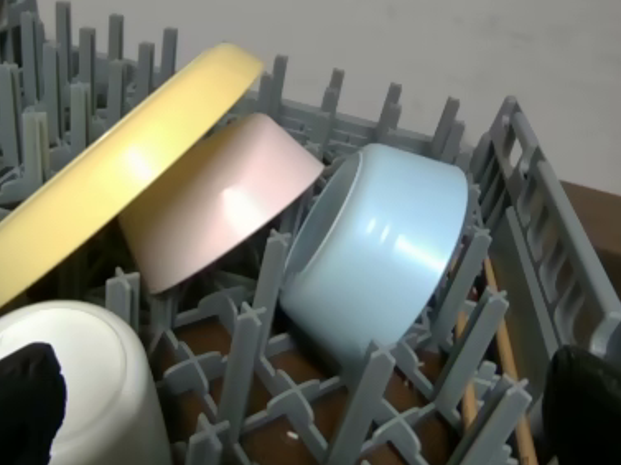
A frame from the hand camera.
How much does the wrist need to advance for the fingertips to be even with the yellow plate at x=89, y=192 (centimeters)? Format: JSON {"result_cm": 9.4}
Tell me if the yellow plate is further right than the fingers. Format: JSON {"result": false}
